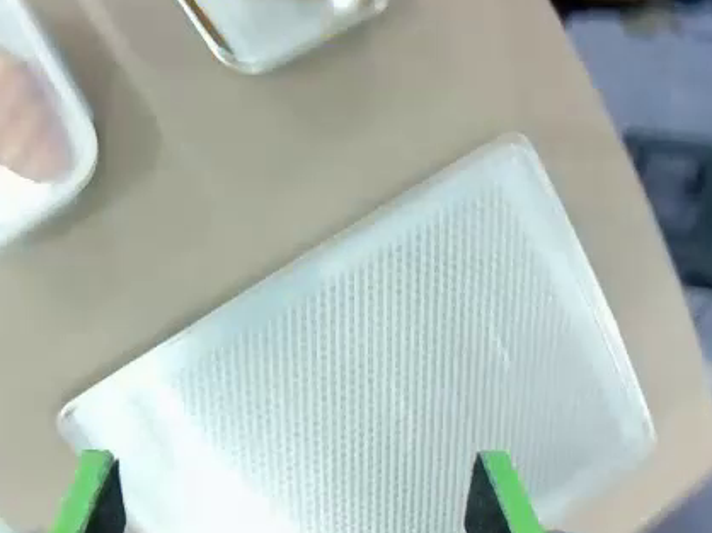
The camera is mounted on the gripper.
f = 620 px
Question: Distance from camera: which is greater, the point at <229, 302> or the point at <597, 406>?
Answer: the point at <597, 406>

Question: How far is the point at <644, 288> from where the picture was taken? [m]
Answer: about 0.490 m

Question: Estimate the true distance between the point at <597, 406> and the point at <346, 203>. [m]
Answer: about 0.276 m

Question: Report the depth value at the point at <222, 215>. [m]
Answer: about 0.422 m

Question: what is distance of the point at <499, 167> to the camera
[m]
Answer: about 0.450 m

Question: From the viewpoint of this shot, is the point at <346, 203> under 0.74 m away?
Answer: yep

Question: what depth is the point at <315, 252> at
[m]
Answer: about 0.434 m

